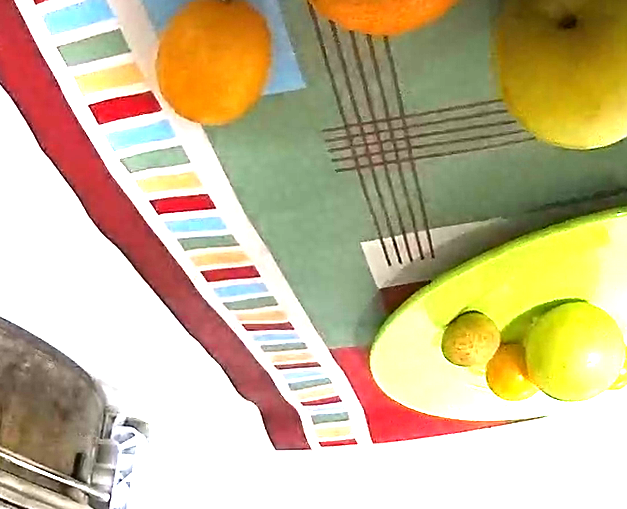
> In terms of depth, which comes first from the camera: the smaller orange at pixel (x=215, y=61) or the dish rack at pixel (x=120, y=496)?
The smaller orange is in front.
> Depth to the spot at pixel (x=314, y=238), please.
Roughly 225 mm from the viewpoint.
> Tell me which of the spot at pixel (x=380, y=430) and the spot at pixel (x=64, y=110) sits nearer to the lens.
That would be the spot at pixel (x=64, y=110).
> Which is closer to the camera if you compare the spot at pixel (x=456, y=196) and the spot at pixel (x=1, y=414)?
The spot at pixel (x=456, y=196).
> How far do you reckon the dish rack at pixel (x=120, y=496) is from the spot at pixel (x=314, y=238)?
317 mm
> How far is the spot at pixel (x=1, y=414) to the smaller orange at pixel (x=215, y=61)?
About 282 mm.
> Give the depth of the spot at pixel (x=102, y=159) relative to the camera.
About 197 mm from the camera.
